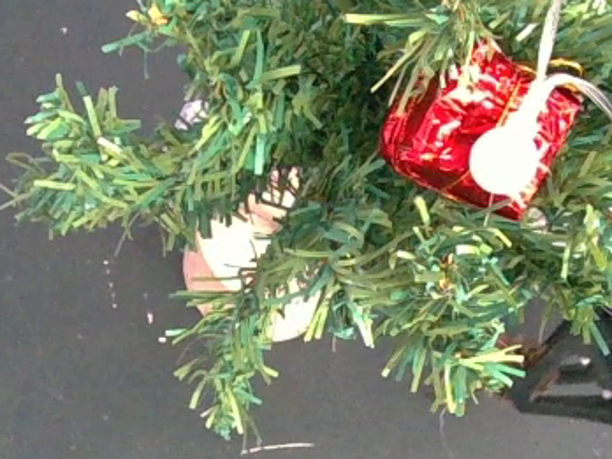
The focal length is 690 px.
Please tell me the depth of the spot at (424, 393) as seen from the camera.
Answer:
42 cm
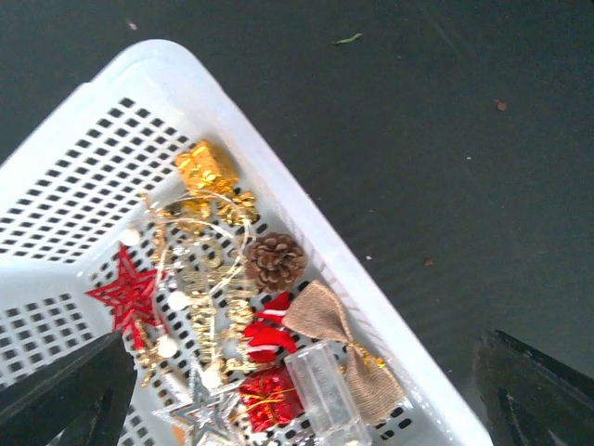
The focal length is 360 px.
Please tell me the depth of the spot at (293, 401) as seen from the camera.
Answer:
25 cm
